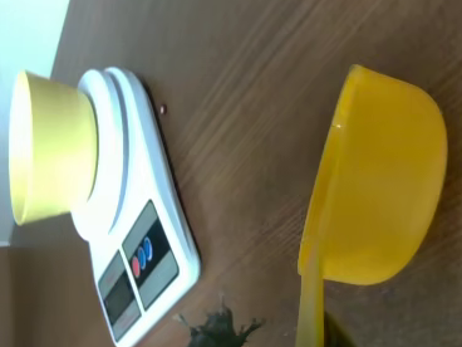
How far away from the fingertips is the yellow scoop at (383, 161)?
0.054 m
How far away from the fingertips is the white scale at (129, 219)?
0.228 m
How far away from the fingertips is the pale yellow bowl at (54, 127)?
0.251 m
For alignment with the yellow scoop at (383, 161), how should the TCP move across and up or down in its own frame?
0.030 m to the right and 0.028 m up
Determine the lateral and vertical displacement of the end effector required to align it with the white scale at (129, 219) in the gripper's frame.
0.107 m to the left and 0.079 m down
